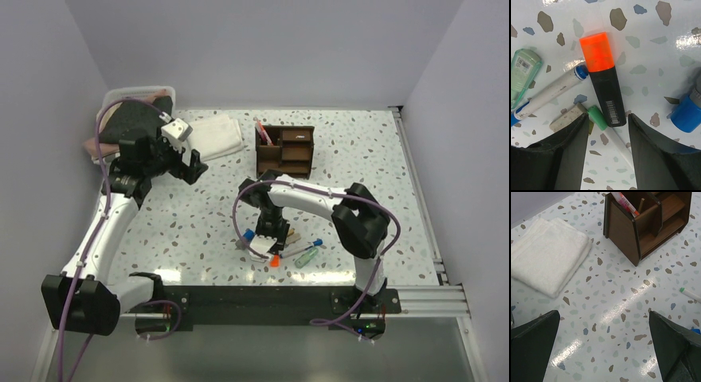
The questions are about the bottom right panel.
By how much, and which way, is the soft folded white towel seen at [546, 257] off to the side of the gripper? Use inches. left by 6.2 in
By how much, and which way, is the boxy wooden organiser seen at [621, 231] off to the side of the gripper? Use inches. right by 1.3 in
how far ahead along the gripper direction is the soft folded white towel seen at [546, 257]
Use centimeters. ~23.8 cm
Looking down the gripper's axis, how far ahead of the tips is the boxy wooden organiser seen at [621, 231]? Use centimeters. ~26.1 cm
